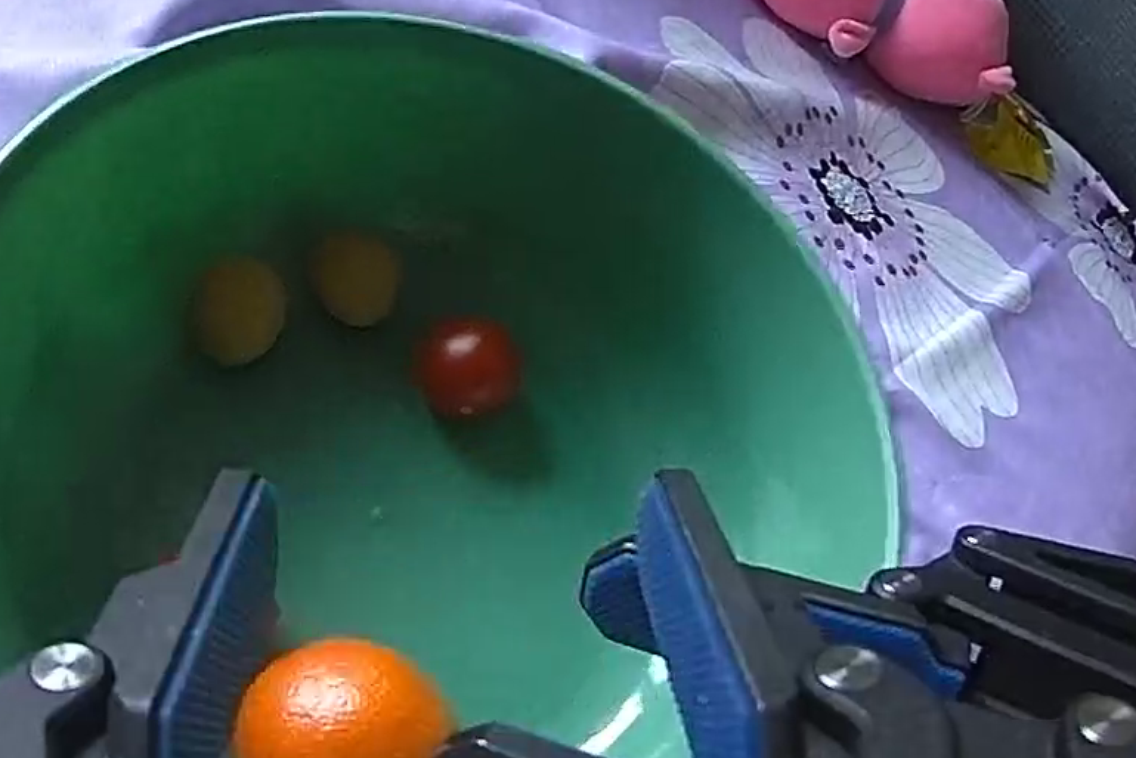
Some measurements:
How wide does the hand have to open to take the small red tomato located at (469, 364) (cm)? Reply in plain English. The estimated width of the small red tomato located at (469, 364) is 2.8 centimeters.
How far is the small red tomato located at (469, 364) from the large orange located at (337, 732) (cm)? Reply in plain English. The straight-line distance between the small red tomato located at (469, 364) and the large orange located at (337, 732) is 11.3 centimeters.
